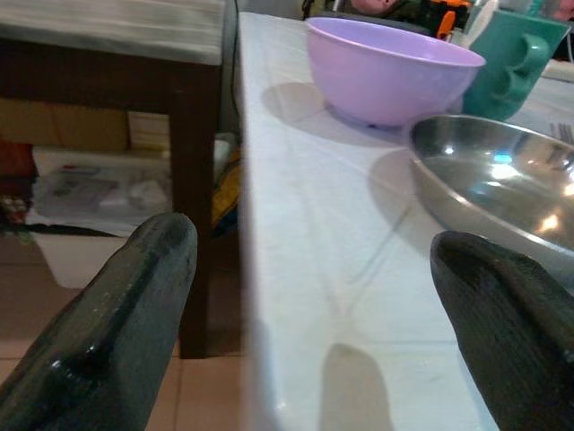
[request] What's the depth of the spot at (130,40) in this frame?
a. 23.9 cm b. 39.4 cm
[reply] b.
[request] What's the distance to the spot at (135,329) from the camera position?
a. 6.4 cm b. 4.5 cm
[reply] a.
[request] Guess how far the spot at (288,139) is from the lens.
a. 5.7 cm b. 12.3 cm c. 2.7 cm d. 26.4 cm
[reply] d.
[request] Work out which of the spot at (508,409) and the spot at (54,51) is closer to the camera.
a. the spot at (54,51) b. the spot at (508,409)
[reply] b.
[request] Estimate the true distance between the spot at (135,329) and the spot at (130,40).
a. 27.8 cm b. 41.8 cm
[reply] b.
